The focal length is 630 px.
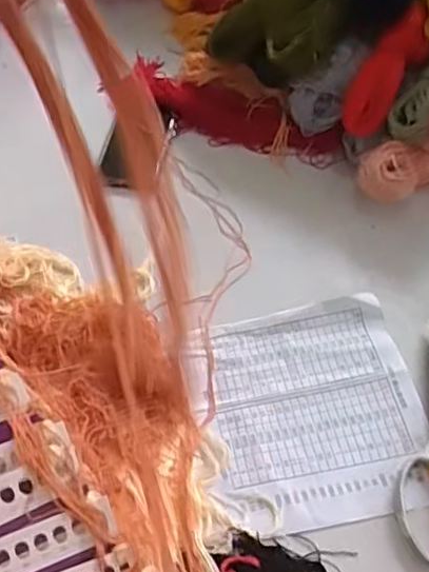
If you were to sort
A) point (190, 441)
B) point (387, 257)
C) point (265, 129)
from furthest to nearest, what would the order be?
point (265, 129) → point (387, 257) → point (190, 441)

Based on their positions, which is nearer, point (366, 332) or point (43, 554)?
point (43, 554)

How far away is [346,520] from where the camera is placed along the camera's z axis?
1.667 feet

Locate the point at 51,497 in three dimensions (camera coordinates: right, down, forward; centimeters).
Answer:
(-11.5, 14.9, 42.9)

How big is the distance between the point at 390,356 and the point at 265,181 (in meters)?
0.257

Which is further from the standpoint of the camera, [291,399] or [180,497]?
[291,399]

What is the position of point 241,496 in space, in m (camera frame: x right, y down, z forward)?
(0.023, 0.177, 0.519)

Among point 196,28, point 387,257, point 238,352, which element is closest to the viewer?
point 238,352

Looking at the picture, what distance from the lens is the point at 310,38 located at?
0.694 m

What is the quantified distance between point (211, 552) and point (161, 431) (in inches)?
4.27

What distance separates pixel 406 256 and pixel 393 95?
166 mm

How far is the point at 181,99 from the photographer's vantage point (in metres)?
0.772

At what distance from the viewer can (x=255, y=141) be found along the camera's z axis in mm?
757

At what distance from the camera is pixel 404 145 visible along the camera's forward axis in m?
0.671

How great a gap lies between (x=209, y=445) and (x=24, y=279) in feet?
0.846

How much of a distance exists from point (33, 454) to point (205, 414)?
17.8 centimetres

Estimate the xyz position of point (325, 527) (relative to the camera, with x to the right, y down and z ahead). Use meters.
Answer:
(0.090, 0.196, 0.504)

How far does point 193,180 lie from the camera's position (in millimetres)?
727

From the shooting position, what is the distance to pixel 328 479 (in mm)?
528

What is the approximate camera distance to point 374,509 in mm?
513

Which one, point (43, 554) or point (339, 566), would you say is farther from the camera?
point (339, 566)

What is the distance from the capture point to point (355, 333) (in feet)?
1.992

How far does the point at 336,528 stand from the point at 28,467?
0.251 metres
